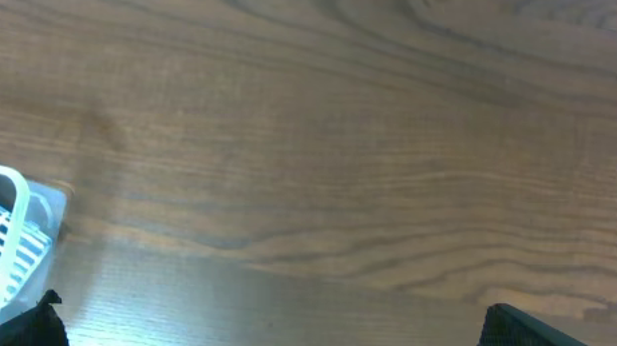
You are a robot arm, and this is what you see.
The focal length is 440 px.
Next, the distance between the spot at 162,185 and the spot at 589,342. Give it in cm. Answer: Going straight from the spot at 162,185 to the spot at 589,342 covers 42.0 cm.
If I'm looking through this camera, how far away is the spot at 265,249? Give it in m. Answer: The distance between the lens and the spot at 265,249 is 0.399 m.
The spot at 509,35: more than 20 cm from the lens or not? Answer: Yes.
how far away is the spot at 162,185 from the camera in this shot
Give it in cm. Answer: Measured from the camera, the spot at 162,185 is 39.6 cm away.
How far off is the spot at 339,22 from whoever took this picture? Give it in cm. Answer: In this image, the depth of the spot at 339,22 is roughly 43.3 cm.
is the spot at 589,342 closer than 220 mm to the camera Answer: No.
